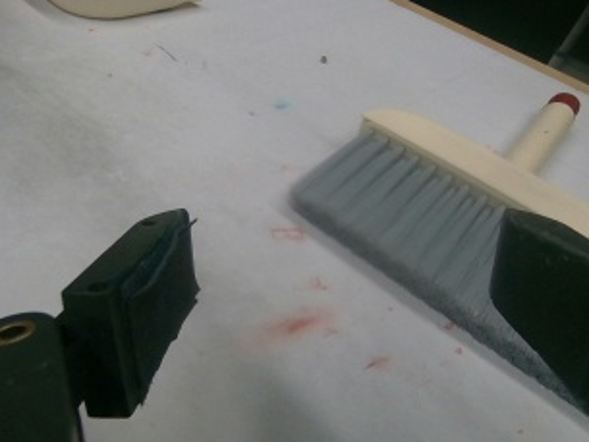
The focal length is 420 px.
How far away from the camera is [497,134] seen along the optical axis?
0.284 m

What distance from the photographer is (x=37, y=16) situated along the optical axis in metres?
0.279

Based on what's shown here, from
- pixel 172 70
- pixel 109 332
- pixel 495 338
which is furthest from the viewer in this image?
pixel 172 70

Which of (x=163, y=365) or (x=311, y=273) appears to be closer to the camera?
(x=163, y=365)

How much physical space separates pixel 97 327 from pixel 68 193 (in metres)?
0.130

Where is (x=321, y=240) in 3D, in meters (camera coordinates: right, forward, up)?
(0.012, 0.184, -0.008)

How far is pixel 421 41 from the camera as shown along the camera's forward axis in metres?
0.384

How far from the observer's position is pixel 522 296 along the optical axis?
0.087 m

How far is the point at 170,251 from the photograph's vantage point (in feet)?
0.278

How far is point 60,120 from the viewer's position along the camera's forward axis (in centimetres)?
20.9

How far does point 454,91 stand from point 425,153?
14.0 cm

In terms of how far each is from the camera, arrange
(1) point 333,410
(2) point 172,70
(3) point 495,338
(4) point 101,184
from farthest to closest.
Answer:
(2) point 172,70, (4) point 101,184, (3) point 495,338, (1) point 333,410

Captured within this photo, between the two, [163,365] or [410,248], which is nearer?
[163,365]

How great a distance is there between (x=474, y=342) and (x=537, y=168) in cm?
12.1

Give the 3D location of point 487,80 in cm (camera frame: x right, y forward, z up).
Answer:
(16.4, 34.8, 11.9)

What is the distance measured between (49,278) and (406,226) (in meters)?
0.140

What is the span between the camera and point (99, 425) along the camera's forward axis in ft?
0.395

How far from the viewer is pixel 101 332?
66mm

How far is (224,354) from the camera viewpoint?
0.462 ft

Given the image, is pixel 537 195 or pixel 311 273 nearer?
pixel 311 273

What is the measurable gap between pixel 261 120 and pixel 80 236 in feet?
0.390

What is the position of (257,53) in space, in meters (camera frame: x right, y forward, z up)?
(-0.026, 0.302, 0.121)
